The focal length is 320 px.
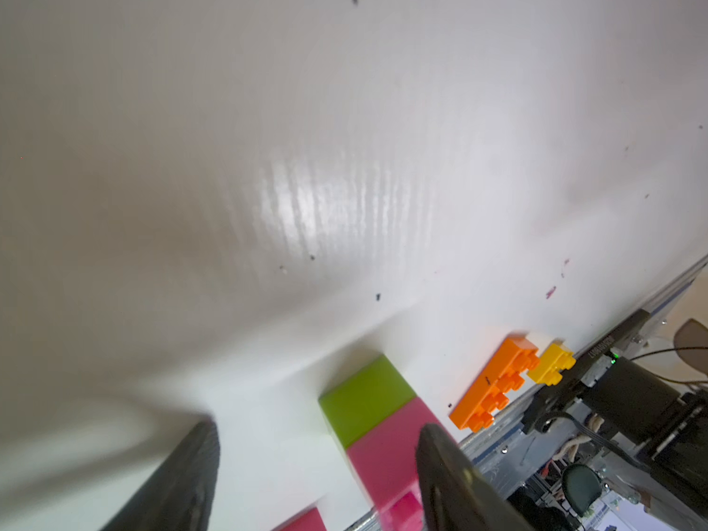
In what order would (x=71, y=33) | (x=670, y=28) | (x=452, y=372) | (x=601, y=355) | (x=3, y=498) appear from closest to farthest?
(x=71, y=33) → (x=3, y=498) → (x=670, y=28) → (x=452, y=372) → (x=601, y=355)

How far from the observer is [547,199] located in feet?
0.42

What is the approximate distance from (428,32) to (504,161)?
1.91 inches

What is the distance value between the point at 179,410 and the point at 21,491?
0.04 m

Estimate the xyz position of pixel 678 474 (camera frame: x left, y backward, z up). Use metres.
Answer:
(-0.276, -0.311, -0.169)

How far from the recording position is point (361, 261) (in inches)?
3.61

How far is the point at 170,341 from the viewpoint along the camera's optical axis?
6.9 cm

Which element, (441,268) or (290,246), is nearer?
(290,246)

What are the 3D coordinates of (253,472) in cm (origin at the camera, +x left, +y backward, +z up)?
(3.9, -11.8, -7.5)

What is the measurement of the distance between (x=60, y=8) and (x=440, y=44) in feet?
0.21

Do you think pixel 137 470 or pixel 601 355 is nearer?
pixel 137 470

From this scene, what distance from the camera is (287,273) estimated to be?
0.259 ft

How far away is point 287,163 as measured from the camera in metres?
0.06

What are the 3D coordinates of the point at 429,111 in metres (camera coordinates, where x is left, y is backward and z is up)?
(-0.017, -0.075, 0.034)

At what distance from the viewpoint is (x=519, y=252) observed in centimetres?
14.0

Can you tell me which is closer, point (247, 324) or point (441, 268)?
point (247, 324)

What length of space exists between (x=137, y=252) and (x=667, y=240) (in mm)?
381

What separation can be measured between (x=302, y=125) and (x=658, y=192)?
9.04 inches

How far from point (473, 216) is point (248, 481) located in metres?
0.12

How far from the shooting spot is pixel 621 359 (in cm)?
38.1

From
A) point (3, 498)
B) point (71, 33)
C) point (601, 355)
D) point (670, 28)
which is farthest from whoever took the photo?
point (601, 355)

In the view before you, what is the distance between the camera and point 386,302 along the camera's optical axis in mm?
109

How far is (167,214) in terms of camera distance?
0.06 metres
